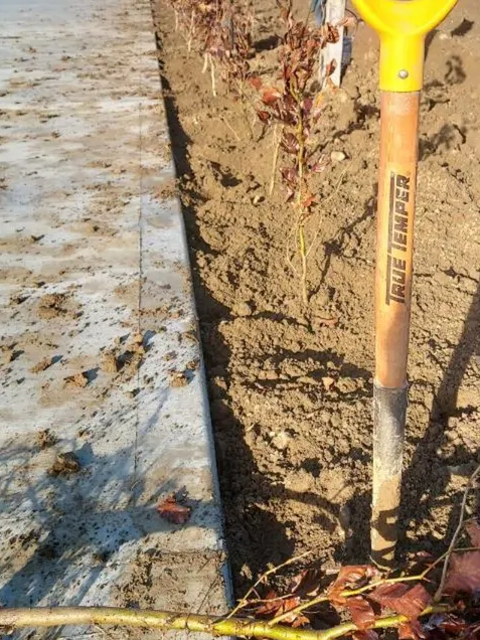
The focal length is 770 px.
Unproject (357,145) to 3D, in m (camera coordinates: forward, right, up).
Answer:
(4.90, 0.77, 1.15)

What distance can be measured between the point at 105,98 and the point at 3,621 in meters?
5.50

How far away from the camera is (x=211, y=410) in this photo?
2616mm

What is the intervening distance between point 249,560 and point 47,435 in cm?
75

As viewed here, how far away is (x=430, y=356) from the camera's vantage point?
9.42 ft

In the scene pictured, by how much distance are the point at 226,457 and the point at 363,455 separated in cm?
42

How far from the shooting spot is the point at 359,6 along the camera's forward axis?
4.81 feet

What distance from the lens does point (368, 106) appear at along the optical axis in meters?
5.60

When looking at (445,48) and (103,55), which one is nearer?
(445,48)

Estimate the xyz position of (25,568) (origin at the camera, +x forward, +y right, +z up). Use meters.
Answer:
(2.00, -0.51, -0.59)

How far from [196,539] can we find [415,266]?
192cm

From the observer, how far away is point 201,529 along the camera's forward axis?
6.81ft

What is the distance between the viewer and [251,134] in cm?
565

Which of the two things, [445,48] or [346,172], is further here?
[445,48]

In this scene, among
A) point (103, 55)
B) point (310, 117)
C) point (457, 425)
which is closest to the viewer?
point (457, 425)

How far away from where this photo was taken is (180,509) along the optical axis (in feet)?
6.97

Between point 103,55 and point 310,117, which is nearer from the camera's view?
point 310,117

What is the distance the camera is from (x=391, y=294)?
169cm

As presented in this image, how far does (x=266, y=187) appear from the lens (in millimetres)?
4667

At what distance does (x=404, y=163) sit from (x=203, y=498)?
3.60ft

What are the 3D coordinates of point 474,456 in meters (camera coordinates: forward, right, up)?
(2.44, 0.74, -0.42)

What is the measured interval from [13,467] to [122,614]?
74 cm

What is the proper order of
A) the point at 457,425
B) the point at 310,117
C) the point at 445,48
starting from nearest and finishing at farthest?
the point at 457,425 → the point at 310,117 → the point at 445,48
